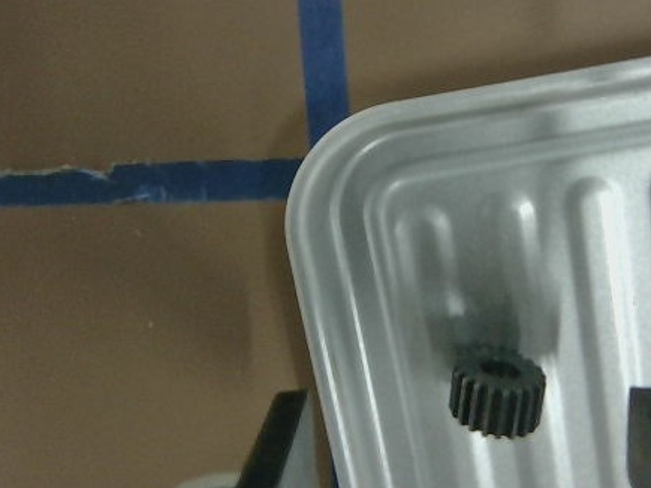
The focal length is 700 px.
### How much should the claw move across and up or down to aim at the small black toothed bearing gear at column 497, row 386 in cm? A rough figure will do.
1 right, 1 up

